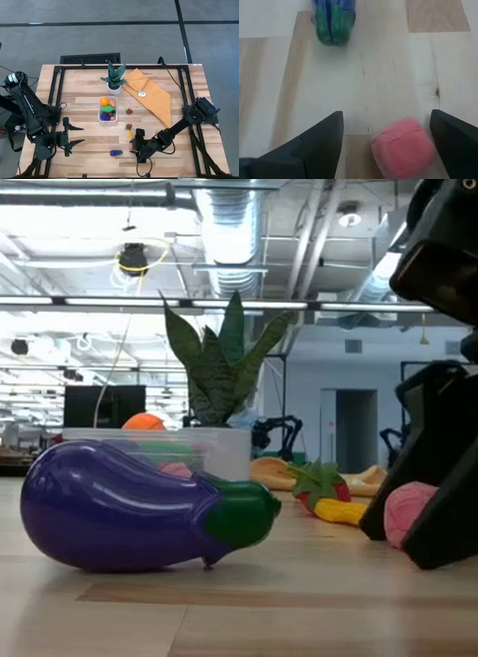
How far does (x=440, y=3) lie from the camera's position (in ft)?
0.49

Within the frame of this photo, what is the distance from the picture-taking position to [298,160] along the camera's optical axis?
0.06m

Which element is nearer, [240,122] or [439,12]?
[240,122]

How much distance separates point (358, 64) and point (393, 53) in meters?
0.03

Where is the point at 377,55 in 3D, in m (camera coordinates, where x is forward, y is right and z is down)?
(0.132, 0.013, -0.024)

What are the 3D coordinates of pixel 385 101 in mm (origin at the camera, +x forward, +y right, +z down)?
(117, 17, 7)

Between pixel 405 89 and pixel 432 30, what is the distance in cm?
5.4

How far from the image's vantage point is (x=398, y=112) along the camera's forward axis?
0.11 meters

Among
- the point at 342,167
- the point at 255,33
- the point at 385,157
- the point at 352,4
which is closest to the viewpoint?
the point at 385,157

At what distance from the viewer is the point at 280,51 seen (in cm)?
13.9

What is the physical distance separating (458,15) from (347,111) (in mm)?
113

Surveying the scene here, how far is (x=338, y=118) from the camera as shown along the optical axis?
0.313ft

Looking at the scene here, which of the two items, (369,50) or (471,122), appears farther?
(369,50)

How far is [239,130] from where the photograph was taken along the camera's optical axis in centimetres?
11.7

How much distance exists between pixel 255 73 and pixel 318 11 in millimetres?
61

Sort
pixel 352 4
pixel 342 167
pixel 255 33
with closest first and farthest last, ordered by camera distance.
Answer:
1. pixel 342 167
2. pixel 352 4
3. pixel 255 33

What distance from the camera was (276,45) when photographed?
14.2cm

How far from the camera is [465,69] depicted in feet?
0.40

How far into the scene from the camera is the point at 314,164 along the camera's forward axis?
6.7 cm

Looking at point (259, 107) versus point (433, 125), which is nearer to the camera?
point (433, 125)

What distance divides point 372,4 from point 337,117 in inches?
4.07

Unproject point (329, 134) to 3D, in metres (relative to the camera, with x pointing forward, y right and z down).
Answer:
(0.080, -0.012, 0.018)
